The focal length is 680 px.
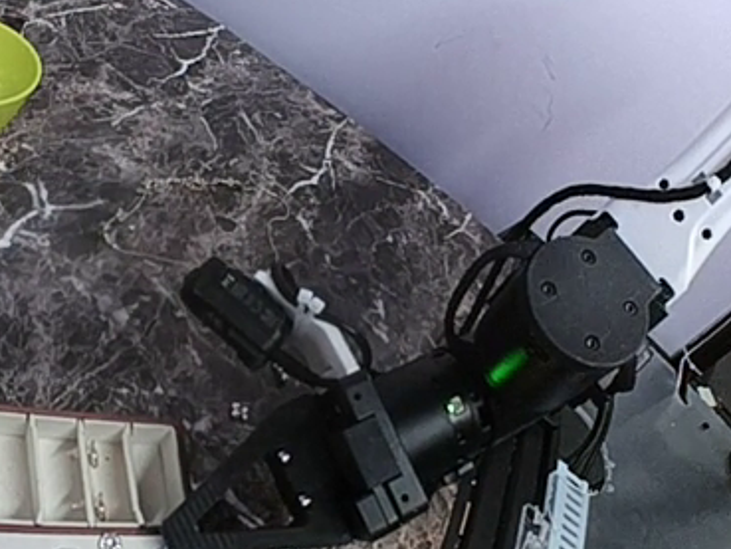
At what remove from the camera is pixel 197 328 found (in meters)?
0.41

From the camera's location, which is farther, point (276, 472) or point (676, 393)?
point (676, 393)

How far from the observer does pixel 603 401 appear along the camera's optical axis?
617mm

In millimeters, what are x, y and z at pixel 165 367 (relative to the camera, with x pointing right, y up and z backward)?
(-113, -53, -373)

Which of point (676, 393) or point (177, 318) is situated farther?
point (676, 393)

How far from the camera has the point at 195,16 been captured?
0.70 metres

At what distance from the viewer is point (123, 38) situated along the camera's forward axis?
58.2 centimetres

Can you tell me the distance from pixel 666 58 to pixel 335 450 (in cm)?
60.9

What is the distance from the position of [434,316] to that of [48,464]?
0.36 metres

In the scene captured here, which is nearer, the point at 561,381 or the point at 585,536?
the point at 561,381

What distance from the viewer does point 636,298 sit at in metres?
0.27

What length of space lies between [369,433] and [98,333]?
7.12 inches

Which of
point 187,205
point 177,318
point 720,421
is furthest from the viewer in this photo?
point 720,421

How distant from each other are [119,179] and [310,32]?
0.41 meters

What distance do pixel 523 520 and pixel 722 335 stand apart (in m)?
0.48

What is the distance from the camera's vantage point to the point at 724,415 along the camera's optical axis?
847 millimetres

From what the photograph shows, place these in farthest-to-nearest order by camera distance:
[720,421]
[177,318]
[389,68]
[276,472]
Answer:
[720,421]
[389,68]
[177,318]
[276,472]

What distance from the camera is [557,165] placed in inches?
30.32

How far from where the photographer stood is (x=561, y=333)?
0.823ft

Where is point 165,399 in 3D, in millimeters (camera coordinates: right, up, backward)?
(-109, -69, -358)

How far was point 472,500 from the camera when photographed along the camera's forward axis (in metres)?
0.46

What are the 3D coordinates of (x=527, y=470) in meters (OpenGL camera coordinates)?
(0.130, -0.150, -0.508)

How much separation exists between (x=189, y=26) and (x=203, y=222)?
12.07 inches
